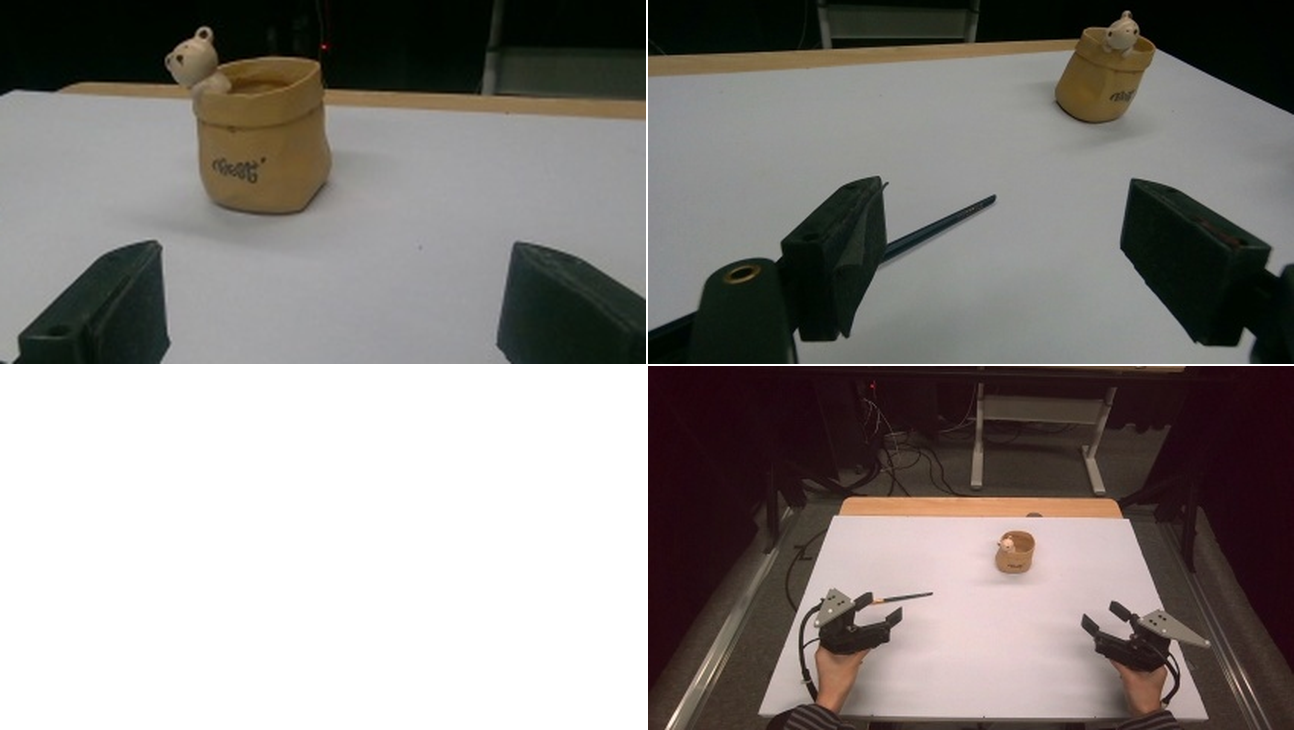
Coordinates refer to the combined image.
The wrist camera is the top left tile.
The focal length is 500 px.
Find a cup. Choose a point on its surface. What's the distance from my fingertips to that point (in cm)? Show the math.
Where the fingertips would meet: pixel (329, 282), depth: about 11.2 cm
Cup: pixel (262, 138), depth: about 27.6 cm
Ahead = object depth - fingertip depth = 27.6 - 11.2 = 16.4 cm
Right of the fingertips: about -2.4 cm
Down from the fingertips: about -7.0 cm
Straight-line distance = sqrt(ahead^2 + right^2 + down^2) = sqrt(16.4^2 + (-2.4)^2 + (-7.0)^2) = 18.0 cm
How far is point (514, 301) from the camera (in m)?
0.096
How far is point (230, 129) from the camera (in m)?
0.279
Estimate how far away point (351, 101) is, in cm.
51.0
